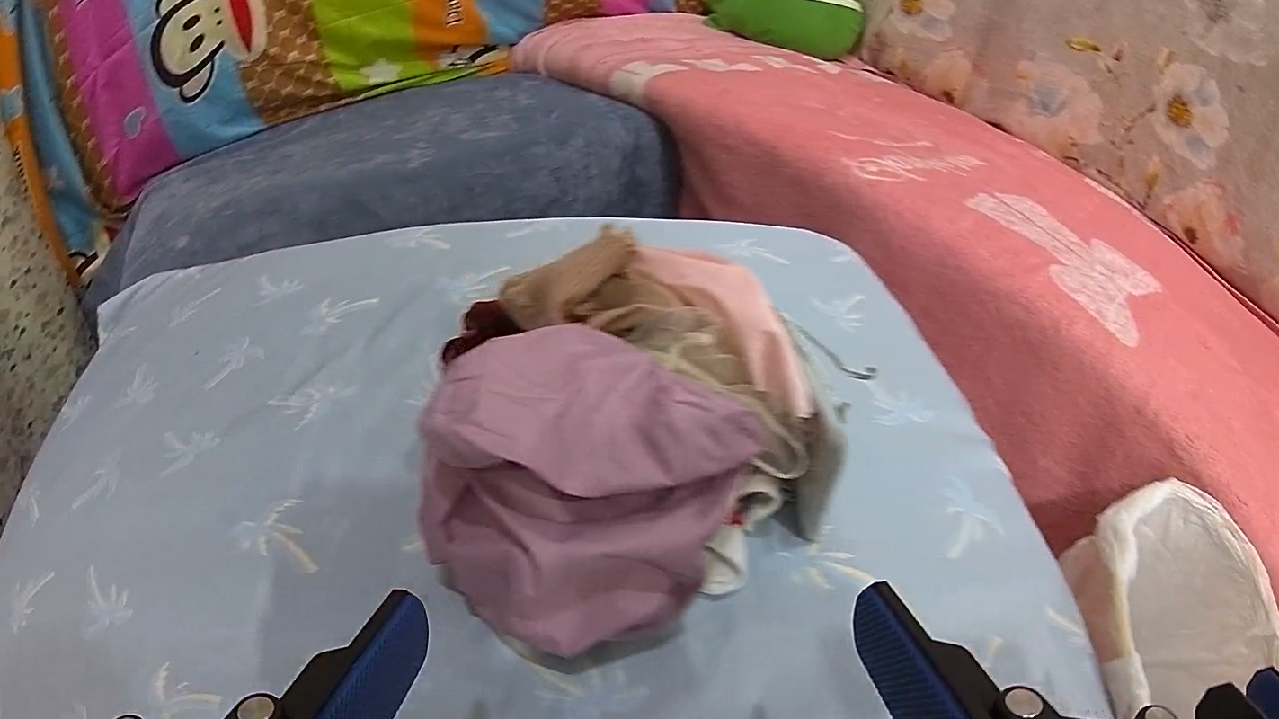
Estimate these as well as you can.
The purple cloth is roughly 0.09m across.
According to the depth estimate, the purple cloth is 0.15m from the camera.
